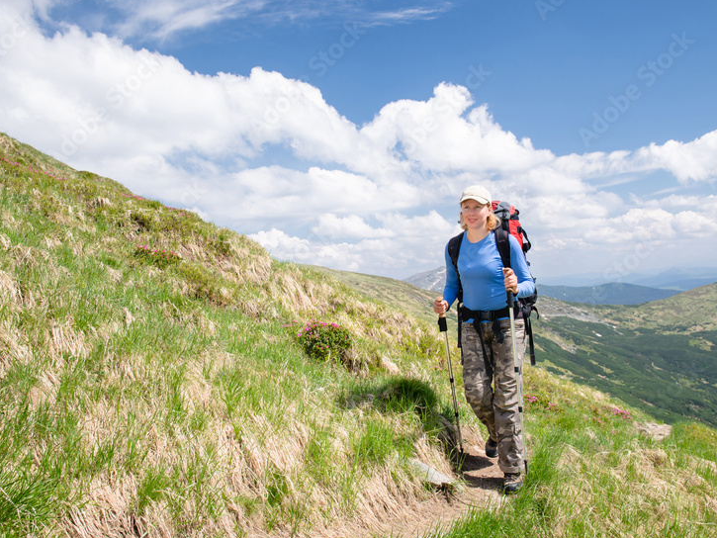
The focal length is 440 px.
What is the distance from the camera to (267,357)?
7.88m

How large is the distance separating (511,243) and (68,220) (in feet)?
38.2

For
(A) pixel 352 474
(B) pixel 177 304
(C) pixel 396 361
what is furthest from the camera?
(C) pixel 396 361

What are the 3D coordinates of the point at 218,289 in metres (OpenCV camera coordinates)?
(-3.70, 0.56, 11.61)

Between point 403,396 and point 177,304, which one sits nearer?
point 403,396

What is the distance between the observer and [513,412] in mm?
6005

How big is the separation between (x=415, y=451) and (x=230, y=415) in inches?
111

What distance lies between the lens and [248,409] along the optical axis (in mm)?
5436

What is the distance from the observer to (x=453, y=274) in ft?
22.3

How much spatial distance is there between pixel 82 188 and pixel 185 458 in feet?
44.6

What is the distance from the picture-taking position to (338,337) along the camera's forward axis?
33.6ft

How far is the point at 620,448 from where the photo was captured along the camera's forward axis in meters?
7.91

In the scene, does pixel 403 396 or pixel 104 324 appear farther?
pixel 403 396

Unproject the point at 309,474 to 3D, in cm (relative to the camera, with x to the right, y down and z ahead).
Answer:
(-57, 239, 502)

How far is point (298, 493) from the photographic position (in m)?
4.74

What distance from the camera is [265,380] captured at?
644 centimetres

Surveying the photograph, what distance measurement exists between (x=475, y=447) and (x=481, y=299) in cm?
314

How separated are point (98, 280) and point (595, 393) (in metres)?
23.3

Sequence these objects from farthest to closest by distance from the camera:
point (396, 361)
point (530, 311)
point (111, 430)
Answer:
point (396, 361) → point (530, 311) → point (111, 430)

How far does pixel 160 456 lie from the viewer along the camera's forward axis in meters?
4.39

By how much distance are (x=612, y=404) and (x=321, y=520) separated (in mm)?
18949

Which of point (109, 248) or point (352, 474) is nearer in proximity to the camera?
point (352, 474)

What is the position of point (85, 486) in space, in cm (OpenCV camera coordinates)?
(-233, 187, 373)
